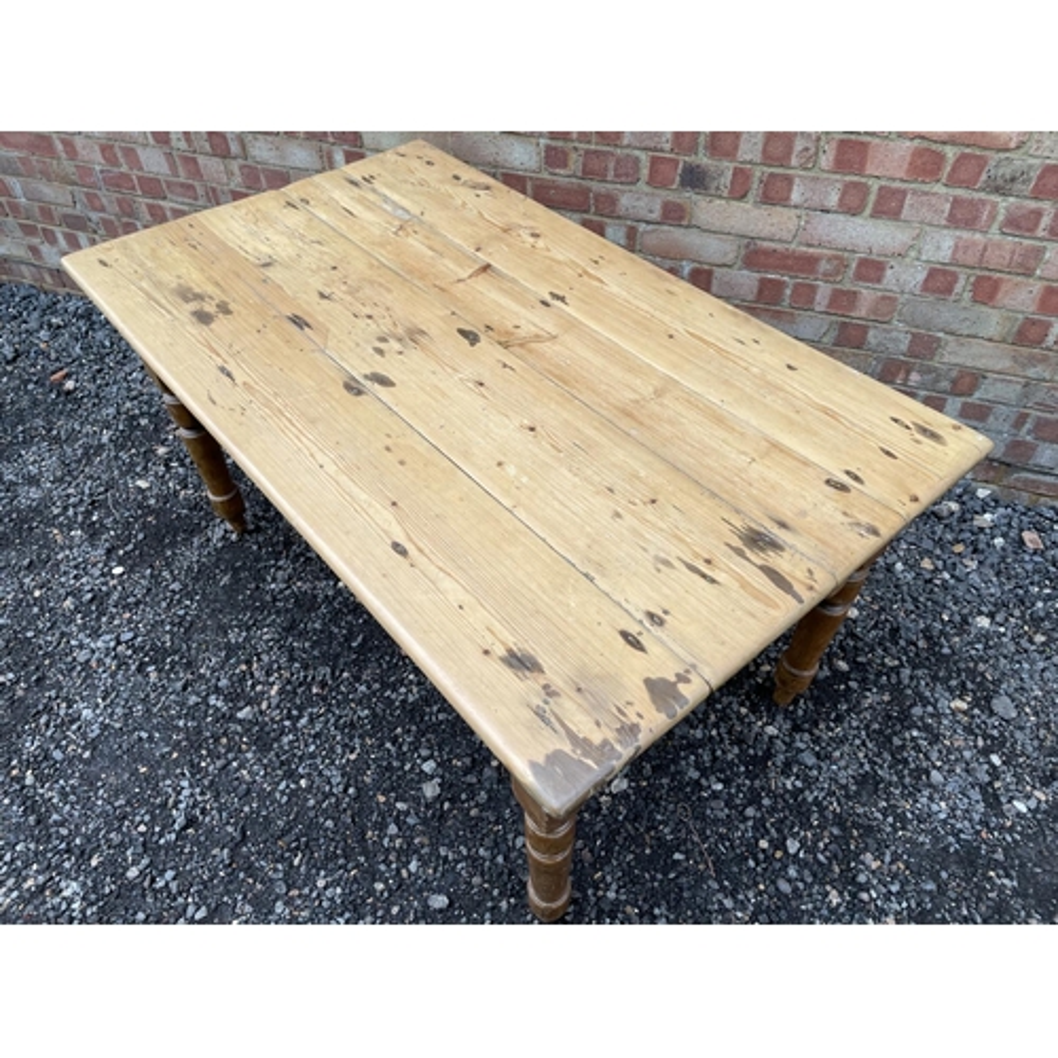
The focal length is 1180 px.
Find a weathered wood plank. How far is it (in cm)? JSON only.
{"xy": [398, 525], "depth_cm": 168.7}
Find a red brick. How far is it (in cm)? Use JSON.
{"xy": [885, 159], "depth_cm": 220.8}
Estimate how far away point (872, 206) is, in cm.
227.7
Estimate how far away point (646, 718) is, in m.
1.500
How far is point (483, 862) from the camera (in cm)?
200.9
